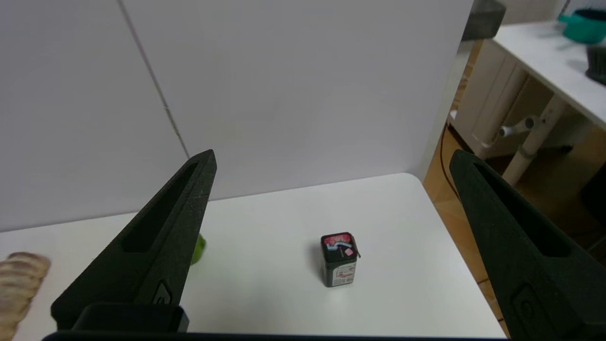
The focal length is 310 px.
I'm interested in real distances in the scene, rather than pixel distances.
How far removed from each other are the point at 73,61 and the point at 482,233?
44.4 cm

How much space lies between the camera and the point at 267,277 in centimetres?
46.4

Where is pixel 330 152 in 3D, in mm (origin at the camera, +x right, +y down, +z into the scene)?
(43, -35, 530)

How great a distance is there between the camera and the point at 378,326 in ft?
1.346

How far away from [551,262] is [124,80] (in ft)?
1.453

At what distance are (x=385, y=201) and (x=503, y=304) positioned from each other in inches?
18.88

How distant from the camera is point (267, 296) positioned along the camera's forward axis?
0.443 meters

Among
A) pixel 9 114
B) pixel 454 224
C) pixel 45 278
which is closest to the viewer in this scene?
pixel 9 114

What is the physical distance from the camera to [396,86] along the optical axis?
0.455 meters

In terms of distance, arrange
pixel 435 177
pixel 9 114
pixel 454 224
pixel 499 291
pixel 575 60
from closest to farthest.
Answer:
pixel 499 291 < pixel 9 114 < pixel 575 60 < pixel 454 224 < pixel 435 177

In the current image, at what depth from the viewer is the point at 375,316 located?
0.419m

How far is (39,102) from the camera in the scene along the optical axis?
385 mm

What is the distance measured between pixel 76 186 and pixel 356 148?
467 mm

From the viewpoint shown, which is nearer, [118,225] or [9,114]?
[9,114]

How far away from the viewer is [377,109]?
1.575 feet

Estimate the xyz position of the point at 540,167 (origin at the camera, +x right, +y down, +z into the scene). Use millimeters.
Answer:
(1157, -25, 1496)

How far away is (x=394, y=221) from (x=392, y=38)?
11.41 inches

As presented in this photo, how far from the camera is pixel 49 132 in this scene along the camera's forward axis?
418 mm

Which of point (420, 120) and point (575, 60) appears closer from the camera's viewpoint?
point (420, 120)

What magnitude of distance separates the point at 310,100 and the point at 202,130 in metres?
0.165

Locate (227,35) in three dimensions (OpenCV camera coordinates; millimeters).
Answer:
(-92, -162, 362)

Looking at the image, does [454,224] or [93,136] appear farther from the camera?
[454,224]

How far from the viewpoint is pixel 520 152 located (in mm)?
1027
